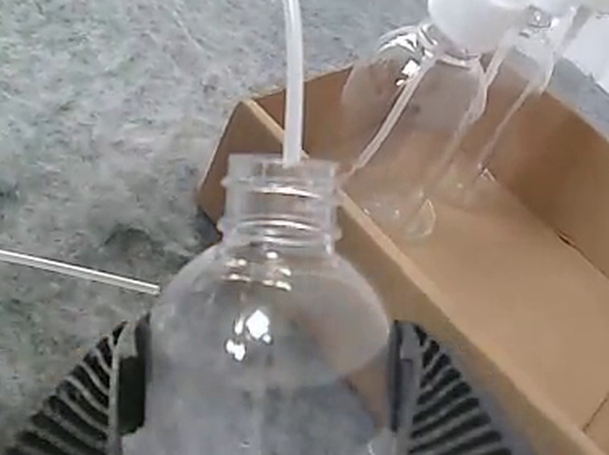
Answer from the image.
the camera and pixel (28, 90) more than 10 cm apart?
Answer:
Yep
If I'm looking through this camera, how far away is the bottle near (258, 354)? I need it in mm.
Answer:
120 mm
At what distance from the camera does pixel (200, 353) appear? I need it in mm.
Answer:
120 mm
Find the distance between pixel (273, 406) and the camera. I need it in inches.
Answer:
4.6 in
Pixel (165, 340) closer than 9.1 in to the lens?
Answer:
Yep
